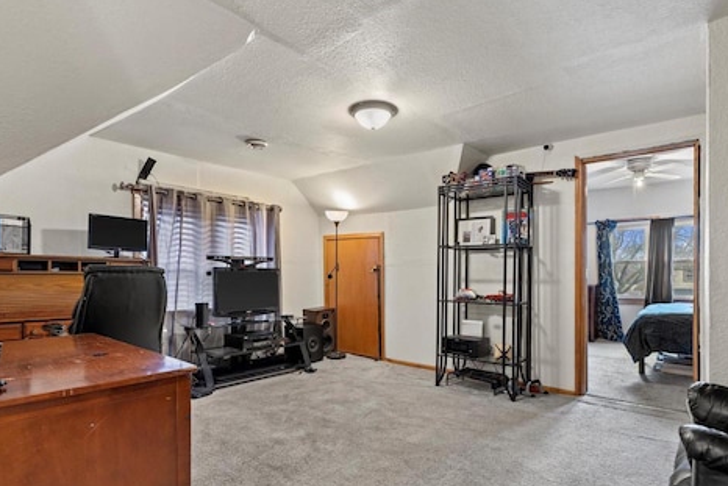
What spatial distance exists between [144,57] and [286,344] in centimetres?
360

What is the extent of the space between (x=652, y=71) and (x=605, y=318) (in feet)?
18.9

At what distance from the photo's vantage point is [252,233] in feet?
17.7

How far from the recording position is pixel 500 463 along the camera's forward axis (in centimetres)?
254

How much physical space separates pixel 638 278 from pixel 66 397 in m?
8.60

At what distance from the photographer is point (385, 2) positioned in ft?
6.95

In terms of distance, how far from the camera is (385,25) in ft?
7.65

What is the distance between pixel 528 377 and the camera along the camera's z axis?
4.22m

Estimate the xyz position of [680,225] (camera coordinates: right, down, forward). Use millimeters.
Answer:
(5414, -263, 7017)

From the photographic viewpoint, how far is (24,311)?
10.5 feet

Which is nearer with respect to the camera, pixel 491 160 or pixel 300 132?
pixel 300 132

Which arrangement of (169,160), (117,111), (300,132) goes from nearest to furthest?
(117,111), (300,132), (169,160)

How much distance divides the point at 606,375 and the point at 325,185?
433 cm

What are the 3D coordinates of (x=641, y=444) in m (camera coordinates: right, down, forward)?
(1.99, 1.45, 2.81)

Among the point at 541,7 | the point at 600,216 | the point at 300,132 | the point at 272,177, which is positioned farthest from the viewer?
the point at 600,216

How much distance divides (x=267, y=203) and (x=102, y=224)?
2180mm

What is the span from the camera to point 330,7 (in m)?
2.16

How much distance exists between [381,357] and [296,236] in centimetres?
214

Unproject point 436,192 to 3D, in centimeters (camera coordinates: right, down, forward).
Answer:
(90, -59, 513)

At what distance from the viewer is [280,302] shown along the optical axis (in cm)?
573

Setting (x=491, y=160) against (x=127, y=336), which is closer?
(x=127, y=336)

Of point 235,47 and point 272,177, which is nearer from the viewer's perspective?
point 235,47

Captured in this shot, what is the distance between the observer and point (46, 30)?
174 centimetres
